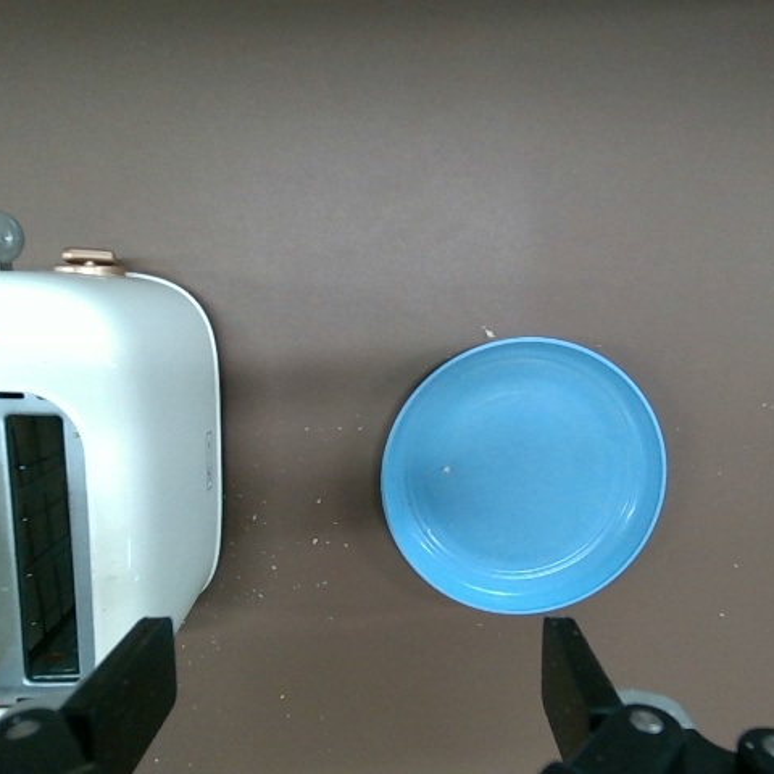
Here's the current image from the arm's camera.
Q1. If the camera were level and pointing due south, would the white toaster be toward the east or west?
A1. east

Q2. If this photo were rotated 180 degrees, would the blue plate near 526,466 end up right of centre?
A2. no

